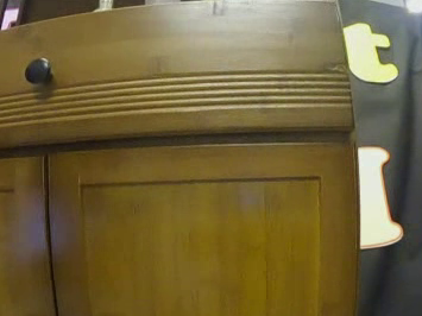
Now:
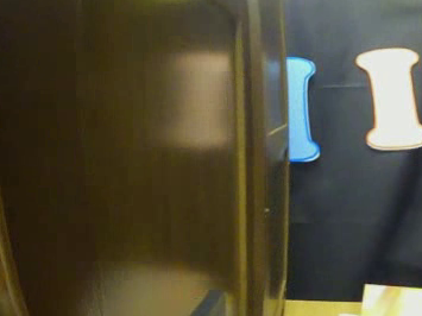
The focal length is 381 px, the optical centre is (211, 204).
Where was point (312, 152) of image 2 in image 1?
hidden
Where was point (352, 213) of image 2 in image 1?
hidden
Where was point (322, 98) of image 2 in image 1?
hidden
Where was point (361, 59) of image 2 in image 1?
hidden
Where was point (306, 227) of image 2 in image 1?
out of view
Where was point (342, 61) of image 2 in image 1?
hidden
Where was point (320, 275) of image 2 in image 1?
out of view
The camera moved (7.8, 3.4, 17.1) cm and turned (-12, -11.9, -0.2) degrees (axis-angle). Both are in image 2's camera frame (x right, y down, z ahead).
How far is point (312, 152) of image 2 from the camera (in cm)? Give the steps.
In image 1: hidden, so can't triangulate
Depth by eye ≈ 94.0 cm
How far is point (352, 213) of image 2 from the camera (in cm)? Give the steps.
In image 1: hidden, so can't triangulate
Depth by eye ≈ 93.3 cm
